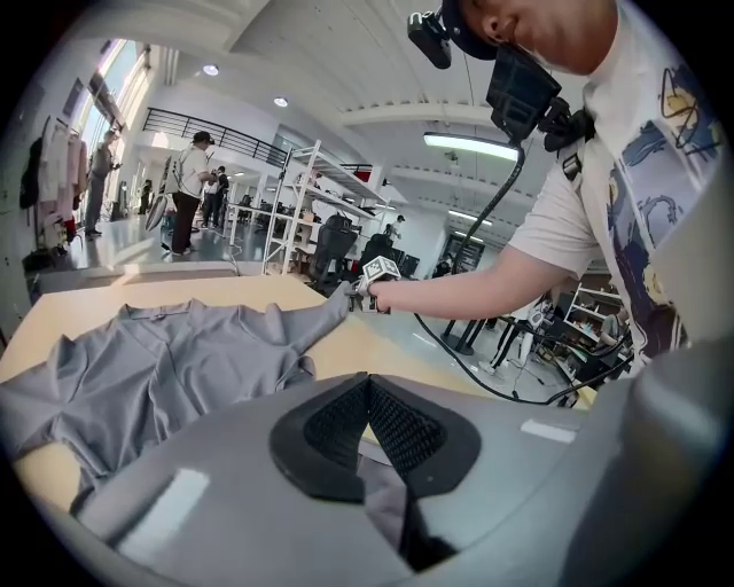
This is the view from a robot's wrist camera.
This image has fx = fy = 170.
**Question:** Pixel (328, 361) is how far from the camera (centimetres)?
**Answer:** 37.2

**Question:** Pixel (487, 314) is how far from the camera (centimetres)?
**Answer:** 30.5

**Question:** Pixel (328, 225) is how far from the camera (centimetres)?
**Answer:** 177.1

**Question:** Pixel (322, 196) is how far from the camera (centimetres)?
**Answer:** 217.5

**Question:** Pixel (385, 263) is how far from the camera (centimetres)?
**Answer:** 49.1

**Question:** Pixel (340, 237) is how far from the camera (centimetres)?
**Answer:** 188.7

